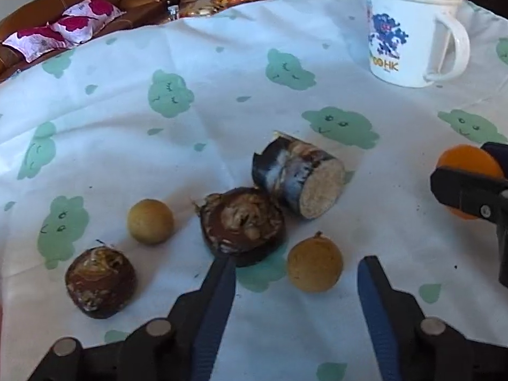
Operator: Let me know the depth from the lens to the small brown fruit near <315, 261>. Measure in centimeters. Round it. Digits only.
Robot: 14
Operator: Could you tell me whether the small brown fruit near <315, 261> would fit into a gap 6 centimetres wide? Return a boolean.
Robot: true
